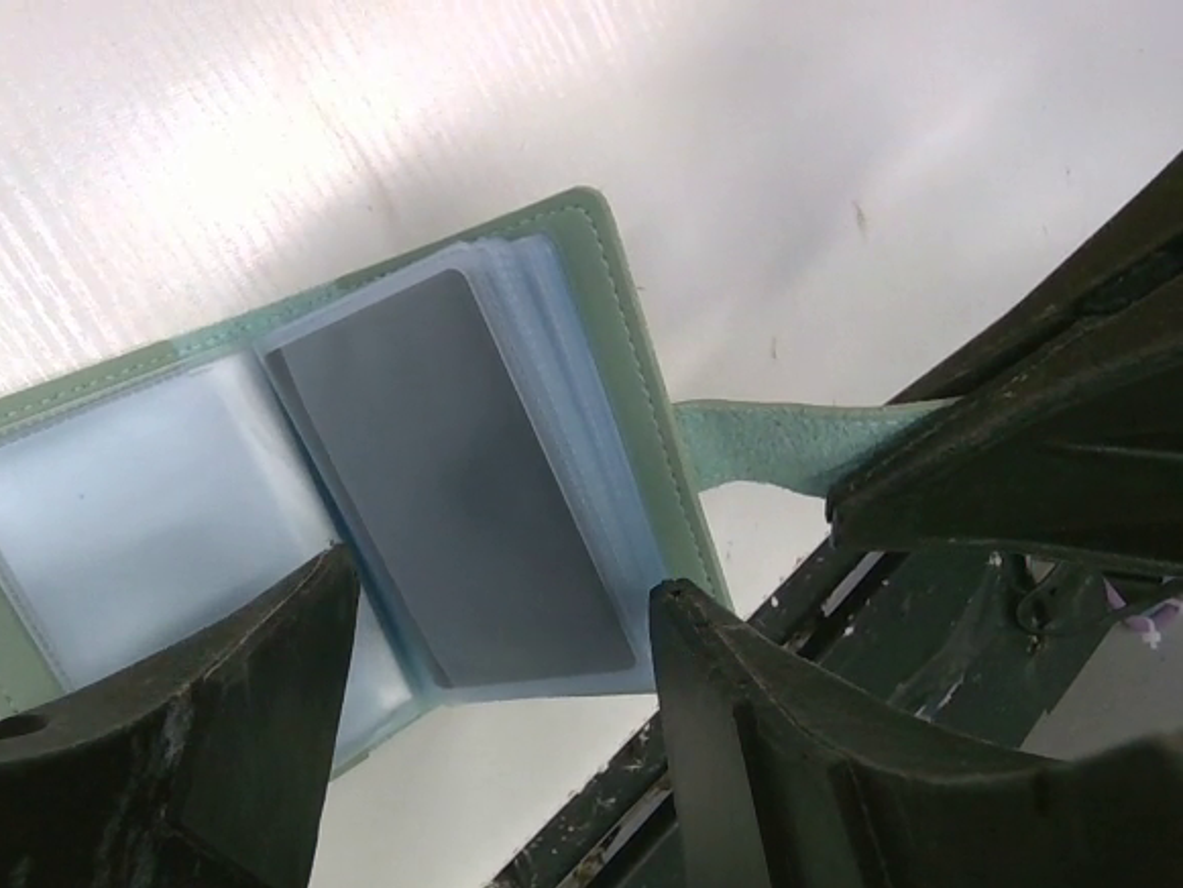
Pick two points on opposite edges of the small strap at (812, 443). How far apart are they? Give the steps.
Physical span ≈ 1.6 cm
Edge pixels: (812, 495), (813, 406)
Span in the image = √((813 − 812)² + (495 − 406)²) = 89 px
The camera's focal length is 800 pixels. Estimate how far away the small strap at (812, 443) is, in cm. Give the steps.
Depth = focal length × physical span / span in the image = 800 × 1.6 / 89 = 14.4 cm
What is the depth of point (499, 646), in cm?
16.9
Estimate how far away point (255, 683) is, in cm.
9.9
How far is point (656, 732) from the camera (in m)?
0.248
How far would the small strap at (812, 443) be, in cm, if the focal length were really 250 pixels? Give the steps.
Depth = focal length × physical span / span in the image = 250 × 1.6 / 89 = 4.5 cm
